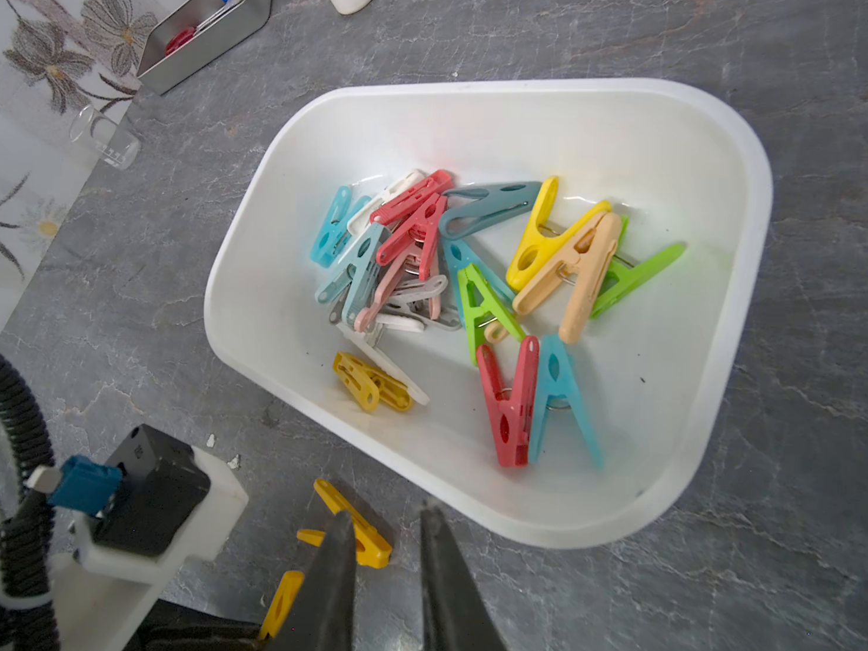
how much further forward from the jaw tips to the white storage box at (643, 145)
(Unit: centimeters) Format: JSON
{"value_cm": 11.4}

Find the distance between the yellow clothespin at (372, 387) and the camera. (Unit: centimeters) Format: JSON
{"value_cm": 21.1}

Looking at the image, does the white storage box at (643, 145) sit to the right of the end effector? Format: JSON
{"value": true}

Say whether I should move up or down, in my camera's view, to point at the white storage box at (643, 145). Format: JSON
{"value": "up"}

How far left or right should I steer the arm to line up with the yellow clothespin at (372, 387)? (Unit: centimeters) Format: JSON Use signs: + is left.
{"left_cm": 0.4}

